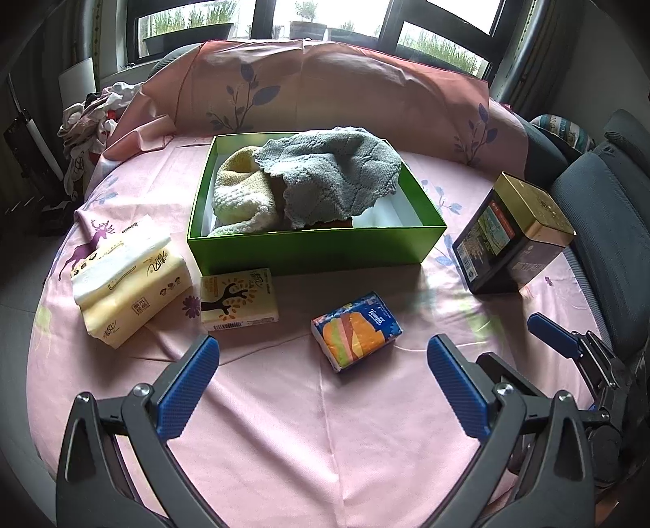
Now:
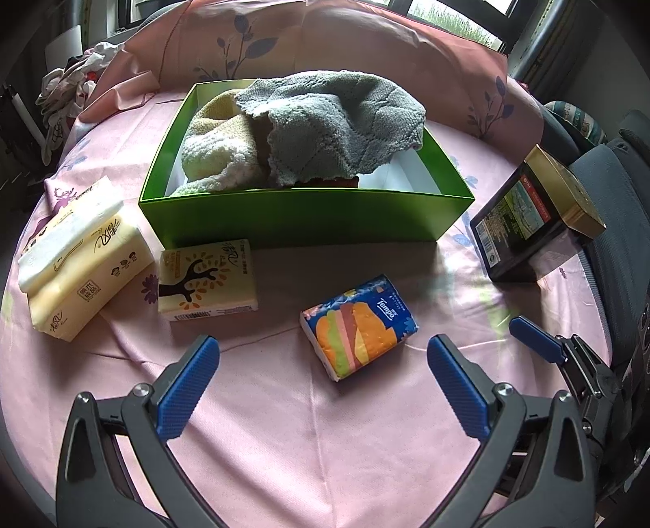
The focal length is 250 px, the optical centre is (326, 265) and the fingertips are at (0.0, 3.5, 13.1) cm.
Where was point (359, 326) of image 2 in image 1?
[355, 330]
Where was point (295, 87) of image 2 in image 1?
[300, 147]
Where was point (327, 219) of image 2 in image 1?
[329, 251]
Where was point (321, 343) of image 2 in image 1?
[327, 342]
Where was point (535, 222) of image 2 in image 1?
[502, 240]
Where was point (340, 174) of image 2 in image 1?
[337, 217]
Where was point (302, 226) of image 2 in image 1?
[310, 257]
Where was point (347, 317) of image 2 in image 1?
[346, 323]
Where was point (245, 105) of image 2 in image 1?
[263, 164]
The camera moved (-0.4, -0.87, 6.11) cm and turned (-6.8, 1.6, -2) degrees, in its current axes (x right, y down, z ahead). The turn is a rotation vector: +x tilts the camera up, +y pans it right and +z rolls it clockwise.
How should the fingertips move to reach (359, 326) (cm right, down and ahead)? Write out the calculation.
Match in image 1: (355, 330)
Lens distortion: small
Without the rotation = (355, 330) rotated by (6.8, -1.6, 2) degrees = (346, 300)
Shift in y = 300 - 326 = -26 px
Pixels from centre = 300 - 265 = 35 px
Depth = (focal length * move down - pixels from centre * move ahead) / shift = (250 * (-0.87) - 35 * 6.11) / (-26) = (-217.5 - 213.85) / (-26) = -431.35 / (-26) = 16.6 cm
Right of the camera ≈ 2.3 cm
Down from the camera ≈ 4.2 cm
Offset = (right, down, depth) - fingertips = (2.3, 4.2, 16.6) - (0.0, 3.5, 13.1) = (2.3, 0.7, 3.5) cm
Between the fingers? no
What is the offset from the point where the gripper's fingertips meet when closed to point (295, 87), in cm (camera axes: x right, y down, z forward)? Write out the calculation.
Match in image 1: (300, 147)
Lens distortion: too large to triangulate
Depth by eye ≈ 16.5 cm
Right of the camera ≈ -2.5 cm
Down from the camera ≈ -14.5 cm
Offset = (right, down, depth) - fingertips = (-2.5, -14.5, 16.5) - (0.0, 3.5, 13.1) = (-2.5, -18.0, 3.4) cm
Between the fingers? no
